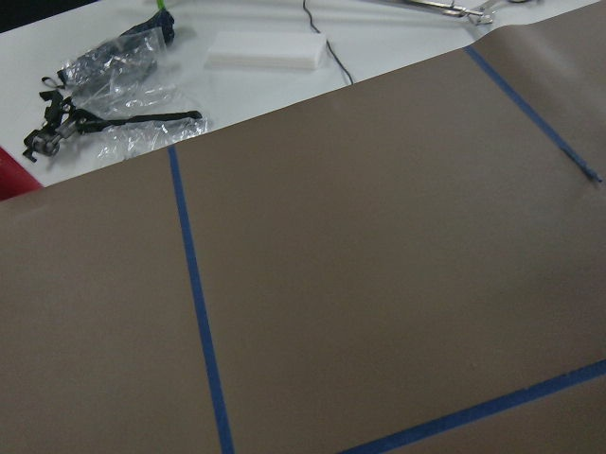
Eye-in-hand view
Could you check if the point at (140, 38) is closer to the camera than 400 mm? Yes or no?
No
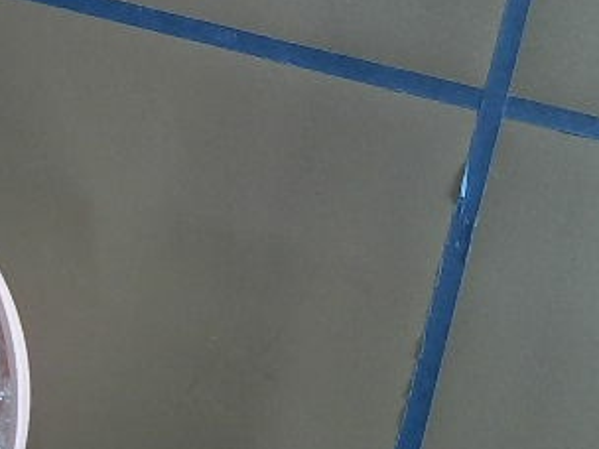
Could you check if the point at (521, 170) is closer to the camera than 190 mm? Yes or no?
No
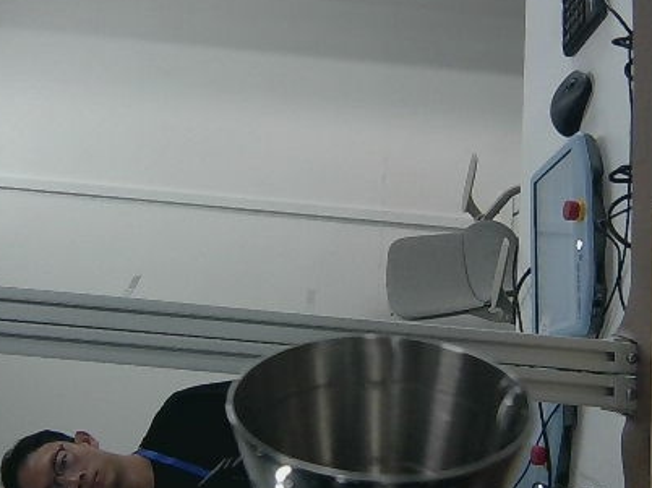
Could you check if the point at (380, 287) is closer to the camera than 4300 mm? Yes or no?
Yes
